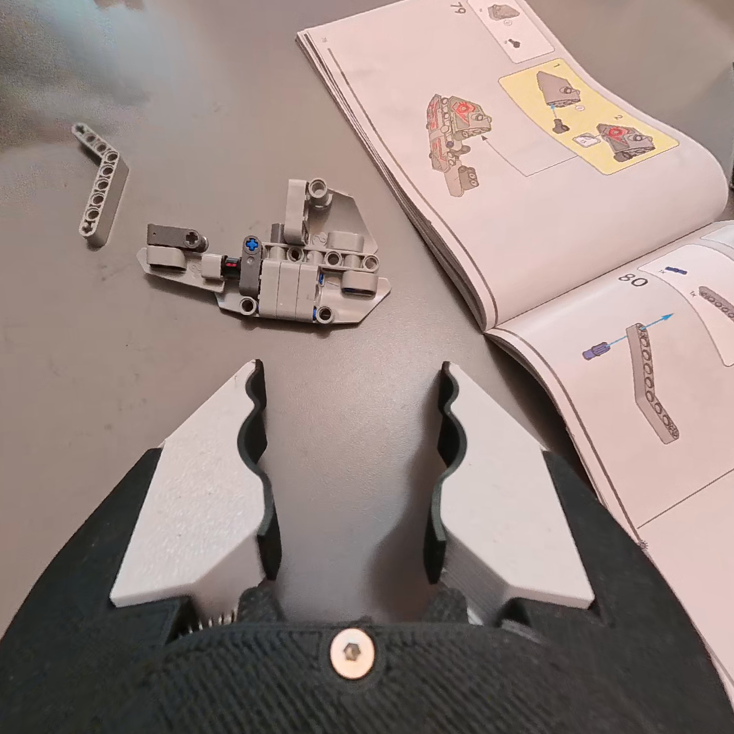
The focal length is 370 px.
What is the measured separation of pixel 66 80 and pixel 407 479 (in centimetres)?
26.6

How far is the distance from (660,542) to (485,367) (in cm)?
8.9

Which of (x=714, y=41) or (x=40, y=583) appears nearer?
(x=40, y=583)

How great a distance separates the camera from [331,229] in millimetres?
164

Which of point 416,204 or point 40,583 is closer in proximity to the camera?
point 40,583

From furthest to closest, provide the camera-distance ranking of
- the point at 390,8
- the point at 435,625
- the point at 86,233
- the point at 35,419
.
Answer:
the point at 390,8 > the point at 86,233 > the point at 35,419 > the point at 435,625

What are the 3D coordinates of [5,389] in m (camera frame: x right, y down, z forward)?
(-0.147, 0.010, 0.144)

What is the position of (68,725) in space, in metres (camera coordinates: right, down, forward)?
(-0.035, 0.042, 0.038)

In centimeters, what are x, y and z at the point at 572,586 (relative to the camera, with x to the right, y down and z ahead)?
(3.4, 3.7, 6.0)

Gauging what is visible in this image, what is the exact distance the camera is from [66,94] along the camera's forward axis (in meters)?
0.197

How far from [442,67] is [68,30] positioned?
205 mm

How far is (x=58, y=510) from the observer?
0.425ft

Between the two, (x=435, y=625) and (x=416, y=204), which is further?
(x=416, y=204)

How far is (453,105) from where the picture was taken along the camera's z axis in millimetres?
203

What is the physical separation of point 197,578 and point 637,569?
0.076m

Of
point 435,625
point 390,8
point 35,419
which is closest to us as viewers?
point 435,625

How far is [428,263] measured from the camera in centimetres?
17.4

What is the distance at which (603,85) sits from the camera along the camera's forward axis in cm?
21.6

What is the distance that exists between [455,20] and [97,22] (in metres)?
0.198

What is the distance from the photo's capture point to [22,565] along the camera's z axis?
122 mm

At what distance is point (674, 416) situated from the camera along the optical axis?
14.4 centimetres

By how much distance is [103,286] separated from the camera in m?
0.162

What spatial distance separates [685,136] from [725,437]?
13.7cm
